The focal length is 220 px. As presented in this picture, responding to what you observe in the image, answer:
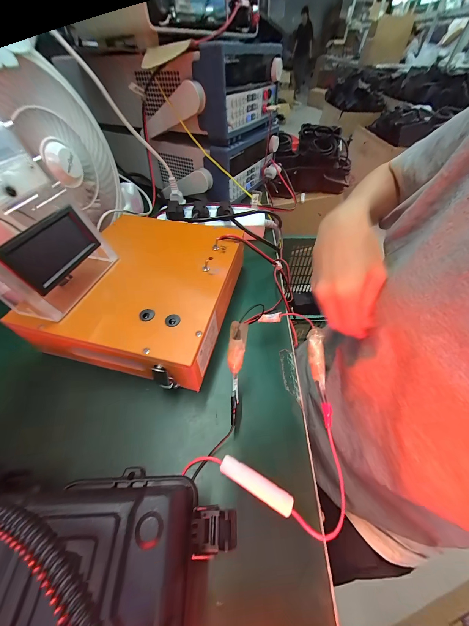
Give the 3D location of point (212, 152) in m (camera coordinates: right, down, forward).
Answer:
(-0.037, -0.270, 0.368)

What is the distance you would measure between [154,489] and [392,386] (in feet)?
0.73

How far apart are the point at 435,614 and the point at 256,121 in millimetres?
1242

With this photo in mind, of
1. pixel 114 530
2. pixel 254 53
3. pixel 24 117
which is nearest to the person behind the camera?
pixel 114 530

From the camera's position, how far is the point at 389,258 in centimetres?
23.2

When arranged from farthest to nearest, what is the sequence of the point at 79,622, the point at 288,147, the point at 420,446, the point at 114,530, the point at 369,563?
1. the point at 288,147
2. the point at 369,563
3. the point at 420,446
4. the point at 114,530
5. the point at 79,622

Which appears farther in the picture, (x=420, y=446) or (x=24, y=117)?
(x=24, y=117)

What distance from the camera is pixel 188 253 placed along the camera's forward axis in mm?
283

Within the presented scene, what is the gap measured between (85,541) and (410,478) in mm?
268

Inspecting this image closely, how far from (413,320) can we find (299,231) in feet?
3.24

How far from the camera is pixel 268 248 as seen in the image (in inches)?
13.70

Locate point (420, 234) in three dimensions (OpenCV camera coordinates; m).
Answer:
(0.173, -0.072, 0.202)

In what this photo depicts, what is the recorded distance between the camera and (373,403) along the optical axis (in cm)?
24.0

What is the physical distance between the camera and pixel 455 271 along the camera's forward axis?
0.502ft

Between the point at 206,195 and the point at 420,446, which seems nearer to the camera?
the point at 420,446

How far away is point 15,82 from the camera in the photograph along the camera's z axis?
233mm

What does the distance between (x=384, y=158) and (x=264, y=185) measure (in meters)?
2.29

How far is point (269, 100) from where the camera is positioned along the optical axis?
0.43 metres

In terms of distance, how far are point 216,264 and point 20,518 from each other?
22.3 cm

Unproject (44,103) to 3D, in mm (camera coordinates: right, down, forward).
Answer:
(-214, -237, 246)

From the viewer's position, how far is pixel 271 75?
1.327ft

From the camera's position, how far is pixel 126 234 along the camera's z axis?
0.29m

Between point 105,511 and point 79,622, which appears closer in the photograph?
point 79,622
